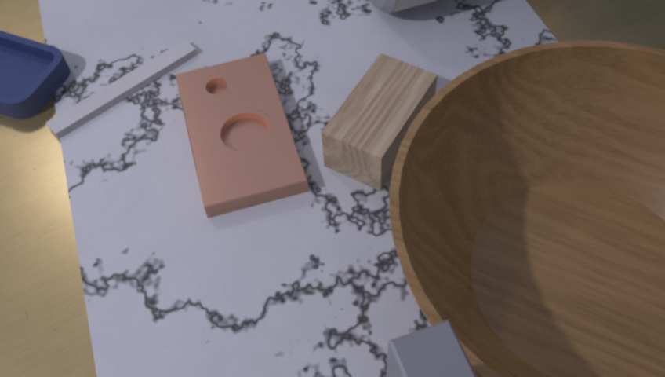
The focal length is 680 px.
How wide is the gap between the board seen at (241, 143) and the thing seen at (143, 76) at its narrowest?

0.5 in

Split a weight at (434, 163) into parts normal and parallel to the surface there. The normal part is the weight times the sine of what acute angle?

28°

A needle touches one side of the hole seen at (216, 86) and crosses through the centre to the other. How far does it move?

0.5 in

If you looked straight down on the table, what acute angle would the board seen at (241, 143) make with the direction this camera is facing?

13°

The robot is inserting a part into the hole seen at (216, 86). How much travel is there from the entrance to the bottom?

0.2 in

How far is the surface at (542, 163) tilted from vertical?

41°

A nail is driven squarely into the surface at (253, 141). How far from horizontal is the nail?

90°

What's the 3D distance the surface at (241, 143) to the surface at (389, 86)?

3.1 in

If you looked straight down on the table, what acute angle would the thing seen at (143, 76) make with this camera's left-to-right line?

42°

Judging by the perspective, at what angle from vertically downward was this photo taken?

34°

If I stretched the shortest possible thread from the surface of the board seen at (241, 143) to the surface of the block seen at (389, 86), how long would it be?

0.4 in

